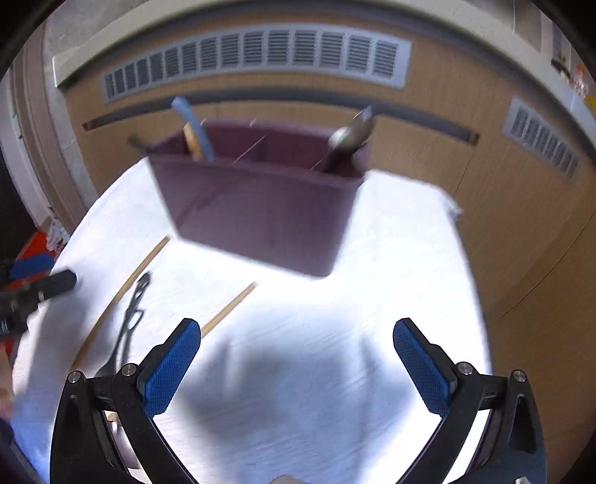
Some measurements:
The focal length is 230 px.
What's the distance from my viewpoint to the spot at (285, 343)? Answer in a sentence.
I'd say 16.7 cm.
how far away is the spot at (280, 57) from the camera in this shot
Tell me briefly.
Close to 24.0 cm.
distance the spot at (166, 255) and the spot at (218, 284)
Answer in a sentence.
It comes to 7.4 cm.
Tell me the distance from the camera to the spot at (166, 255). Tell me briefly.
21.6 cm or so.
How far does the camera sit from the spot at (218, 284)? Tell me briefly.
Close to 19.9 cm.
